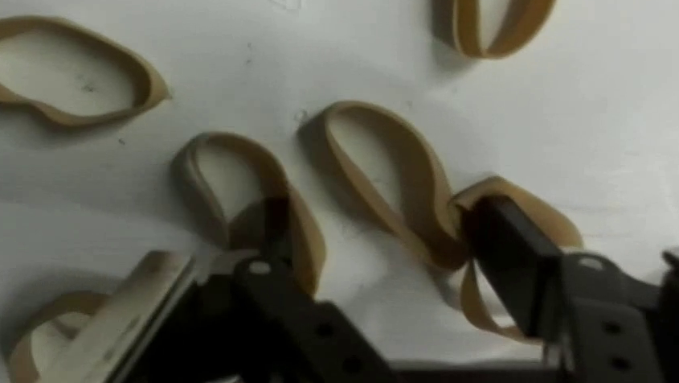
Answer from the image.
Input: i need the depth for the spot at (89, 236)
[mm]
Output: 166 mm.
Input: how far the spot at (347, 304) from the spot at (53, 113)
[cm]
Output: approx 9.8 cm
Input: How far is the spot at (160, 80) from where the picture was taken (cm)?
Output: Its depth is about 15.4 cm.
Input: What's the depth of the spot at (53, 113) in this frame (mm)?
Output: It's about 153 mm away.
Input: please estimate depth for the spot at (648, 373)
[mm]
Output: Approximately 85 mm.
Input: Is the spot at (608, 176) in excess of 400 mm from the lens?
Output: no
